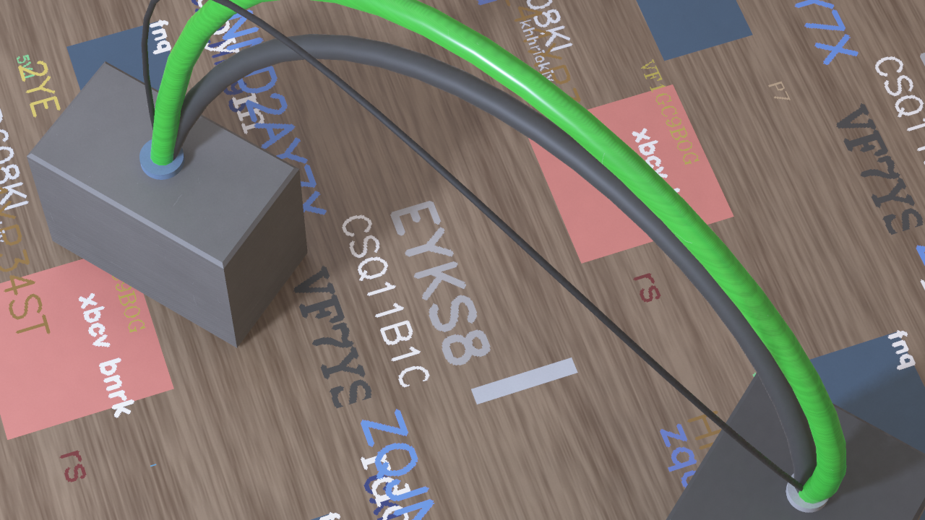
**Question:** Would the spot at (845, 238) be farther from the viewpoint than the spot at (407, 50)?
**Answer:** Yes

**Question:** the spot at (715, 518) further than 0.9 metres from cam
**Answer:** Yes

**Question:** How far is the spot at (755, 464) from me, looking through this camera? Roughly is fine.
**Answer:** 1.1 metres

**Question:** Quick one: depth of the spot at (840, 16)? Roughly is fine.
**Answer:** 1.4 metres

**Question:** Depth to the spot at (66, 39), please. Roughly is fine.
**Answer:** 1.4 metres

